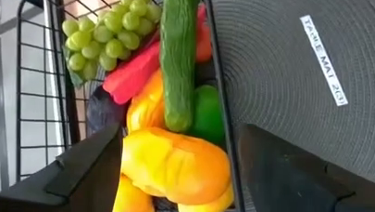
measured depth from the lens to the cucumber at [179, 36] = 27 cm
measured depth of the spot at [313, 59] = 31 cm
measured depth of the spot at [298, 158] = 8 cm
